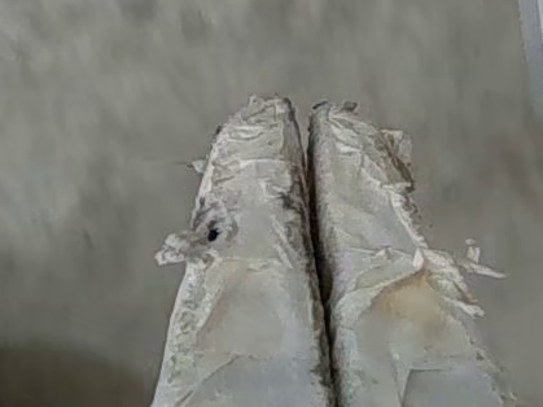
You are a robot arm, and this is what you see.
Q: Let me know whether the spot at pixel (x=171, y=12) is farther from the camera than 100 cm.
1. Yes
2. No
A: 2.
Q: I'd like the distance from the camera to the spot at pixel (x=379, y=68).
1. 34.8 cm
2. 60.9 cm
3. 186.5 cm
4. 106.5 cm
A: 2.
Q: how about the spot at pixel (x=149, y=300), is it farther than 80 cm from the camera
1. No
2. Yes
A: 1.
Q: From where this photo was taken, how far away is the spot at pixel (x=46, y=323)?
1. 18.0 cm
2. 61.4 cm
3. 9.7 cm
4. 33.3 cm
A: 2.
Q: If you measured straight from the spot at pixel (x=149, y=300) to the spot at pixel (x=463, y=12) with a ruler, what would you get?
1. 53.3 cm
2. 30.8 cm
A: 2.
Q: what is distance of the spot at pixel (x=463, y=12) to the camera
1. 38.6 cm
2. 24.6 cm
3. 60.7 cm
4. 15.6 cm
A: 3.
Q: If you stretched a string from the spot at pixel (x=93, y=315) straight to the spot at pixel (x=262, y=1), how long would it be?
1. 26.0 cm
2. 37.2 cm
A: 1.
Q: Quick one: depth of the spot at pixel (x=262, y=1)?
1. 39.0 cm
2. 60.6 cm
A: 2.
